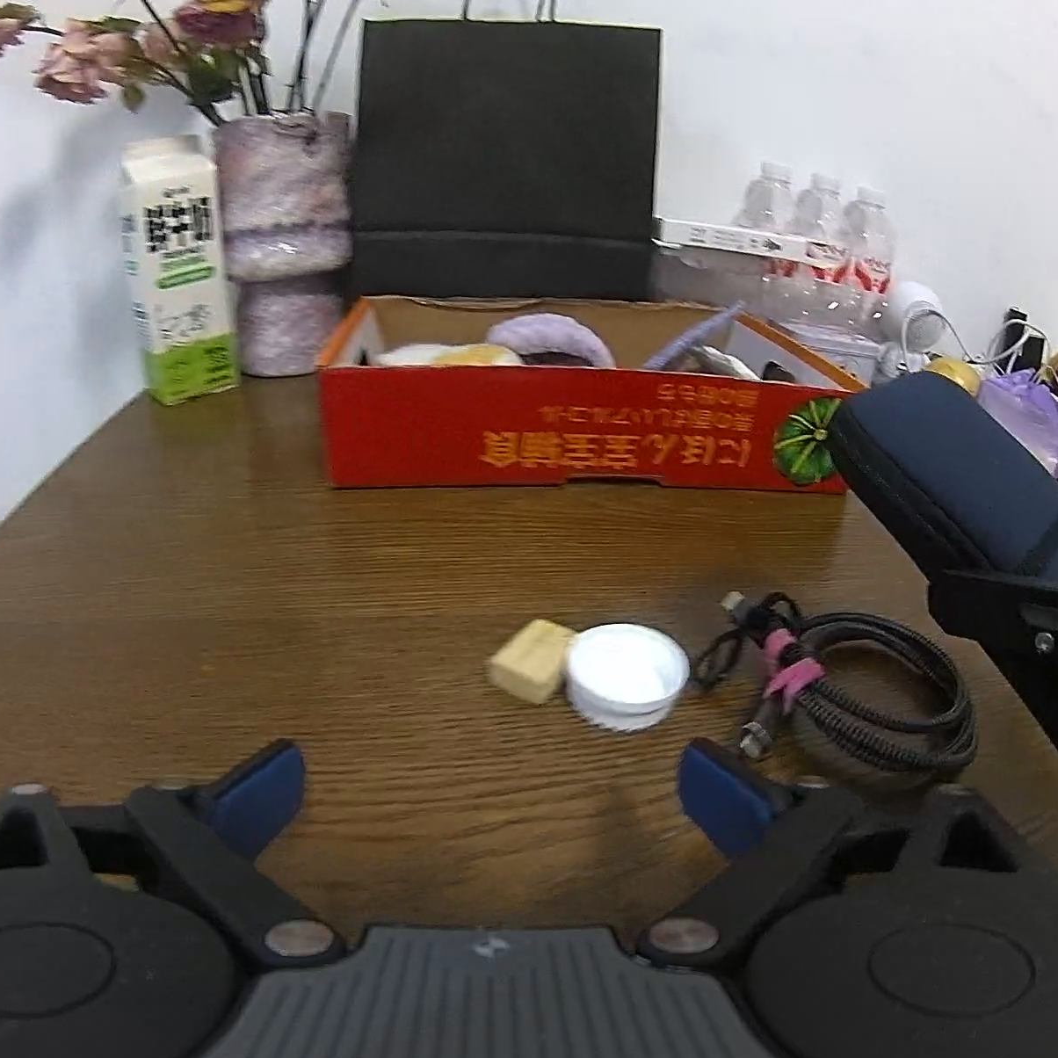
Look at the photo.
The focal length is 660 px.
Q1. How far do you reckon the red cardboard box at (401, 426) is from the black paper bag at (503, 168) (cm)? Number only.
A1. 29.4

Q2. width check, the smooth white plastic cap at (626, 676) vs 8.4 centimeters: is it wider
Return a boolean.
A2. false

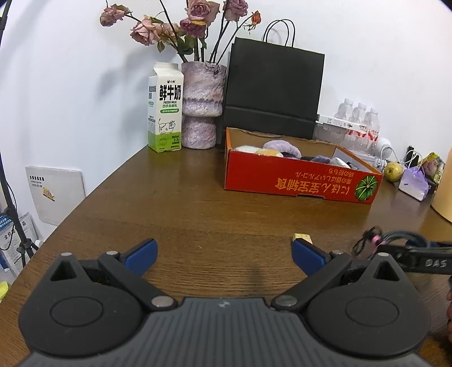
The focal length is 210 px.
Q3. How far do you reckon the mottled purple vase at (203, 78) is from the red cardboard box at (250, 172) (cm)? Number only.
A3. 30.2

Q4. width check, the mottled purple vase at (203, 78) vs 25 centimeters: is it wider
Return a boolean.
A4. false

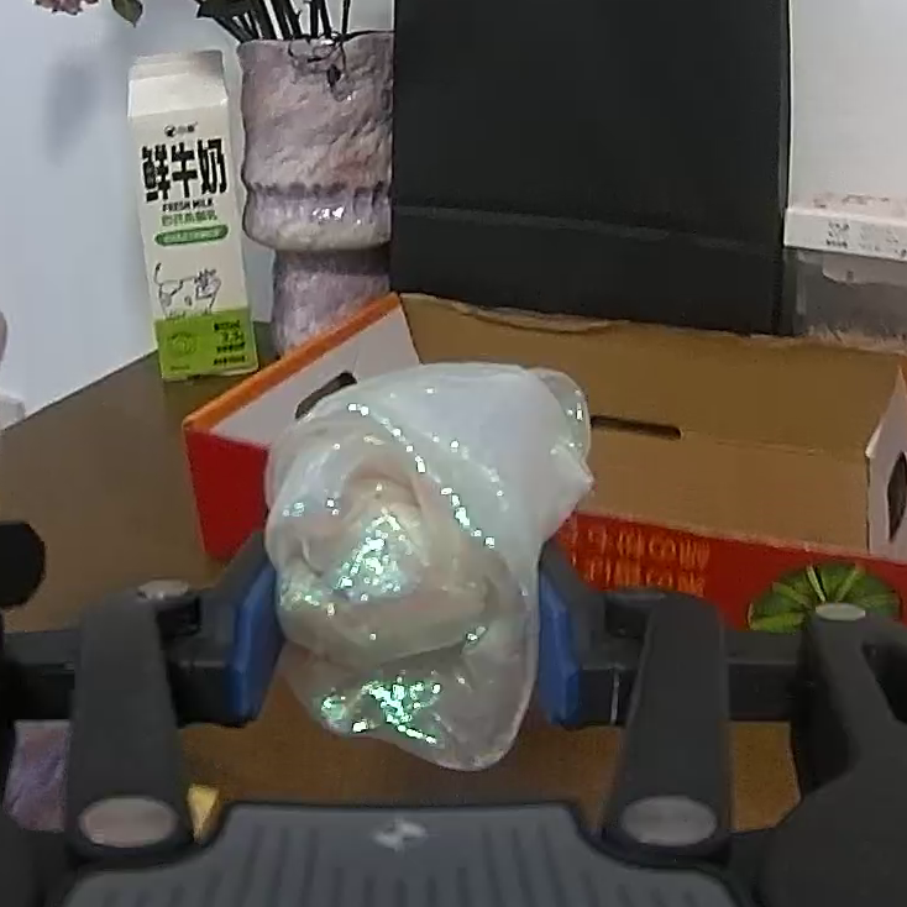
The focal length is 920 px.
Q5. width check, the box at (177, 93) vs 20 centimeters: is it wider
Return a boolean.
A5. false

